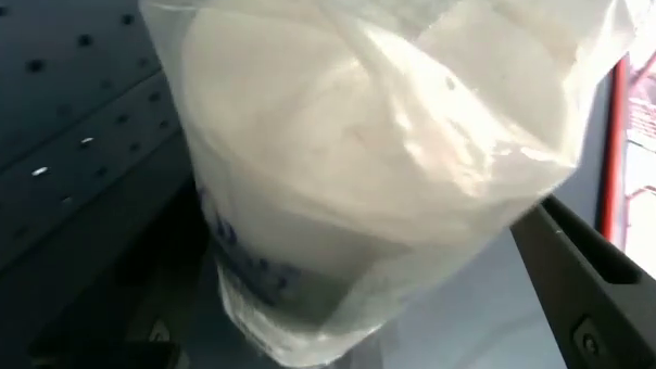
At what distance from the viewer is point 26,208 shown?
0.623ft

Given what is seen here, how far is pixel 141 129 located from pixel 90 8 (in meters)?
0.077

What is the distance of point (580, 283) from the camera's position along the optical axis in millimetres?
83

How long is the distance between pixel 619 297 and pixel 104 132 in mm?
240

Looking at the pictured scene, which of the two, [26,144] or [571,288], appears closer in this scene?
[571,288]

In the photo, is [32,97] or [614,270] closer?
[614,270]

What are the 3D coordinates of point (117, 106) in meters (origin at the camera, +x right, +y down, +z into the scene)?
(-0.122, -0.045, 0.210)

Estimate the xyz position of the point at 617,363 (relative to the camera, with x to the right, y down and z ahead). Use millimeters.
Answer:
(59, 37, 72)

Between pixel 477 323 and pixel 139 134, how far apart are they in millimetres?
234

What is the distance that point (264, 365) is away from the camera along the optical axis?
0.581 feet

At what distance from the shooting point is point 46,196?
19.6 cm

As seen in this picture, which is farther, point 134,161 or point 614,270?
point 134,161

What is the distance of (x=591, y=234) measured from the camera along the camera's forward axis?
0.090 metres

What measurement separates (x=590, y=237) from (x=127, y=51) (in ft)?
0.740

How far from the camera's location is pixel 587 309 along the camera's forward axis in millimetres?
81

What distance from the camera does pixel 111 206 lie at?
22.1 centimetres

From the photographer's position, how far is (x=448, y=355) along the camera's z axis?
7.23 inches

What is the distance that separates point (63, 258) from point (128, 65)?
0.373 ft

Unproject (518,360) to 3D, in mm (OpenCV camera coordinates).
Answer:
(100, 92, 184)

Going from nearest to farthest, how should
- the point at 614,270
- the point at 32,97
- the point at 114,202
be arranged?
1. the point at 614,270
2. the point at 32,97
3. the point at 114,202

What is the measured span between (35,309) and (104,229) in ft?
0.166

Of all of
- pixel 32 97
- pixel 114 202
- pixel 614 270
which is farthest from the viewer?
pixel 114 202

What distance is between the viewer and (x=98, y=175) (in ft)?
0.726
